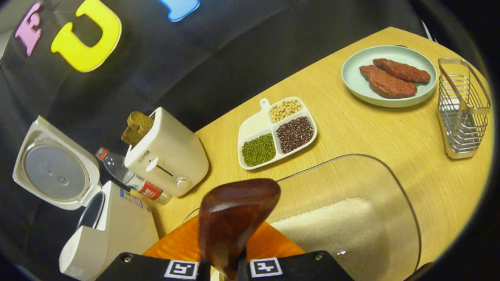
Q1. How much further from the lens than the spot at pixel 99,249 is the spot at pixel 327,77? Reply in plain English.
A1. 25.7 centimetres behind.

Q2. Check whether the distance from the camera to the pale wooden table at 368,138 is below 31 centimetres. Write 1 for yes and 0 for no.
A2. 1

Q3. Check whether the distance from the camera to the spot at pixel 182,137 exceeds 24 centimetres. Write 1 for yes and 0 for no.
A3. 1

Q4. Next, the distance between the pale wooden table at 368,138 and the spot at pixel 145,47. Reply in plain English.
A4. Estimated: 63.2 centimetres.

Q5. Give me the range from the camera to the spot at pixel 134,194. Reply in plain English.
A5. Depth: 52.2 centimetres.

